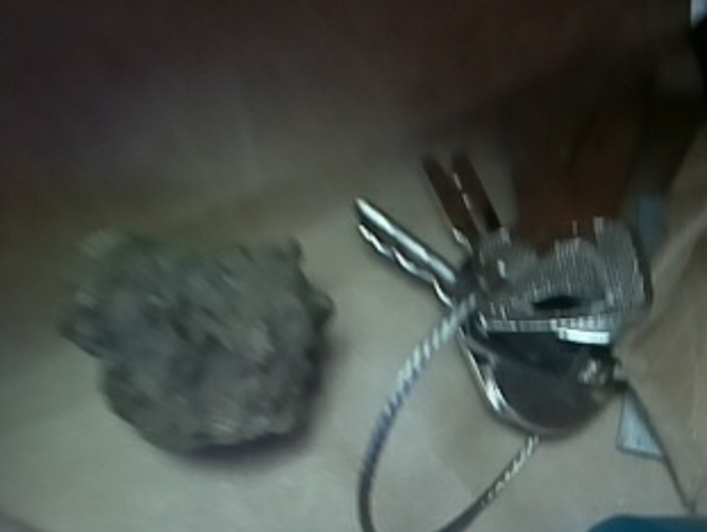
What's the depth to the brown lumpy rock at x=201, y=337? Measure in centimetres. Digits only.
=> 10.3
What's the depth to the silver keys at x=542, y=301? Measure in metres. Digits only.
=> 0.118
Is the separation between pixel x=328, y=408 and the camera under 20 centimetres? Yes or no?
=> Yes.
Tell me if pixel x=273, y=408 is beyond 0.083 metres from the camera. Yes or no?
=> Yes.
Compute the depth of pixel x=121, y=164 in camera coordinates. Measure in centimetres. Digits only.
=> 11.9
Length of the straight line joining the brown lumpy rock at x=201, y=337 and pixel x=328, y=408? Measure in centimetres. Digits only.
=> 3.0
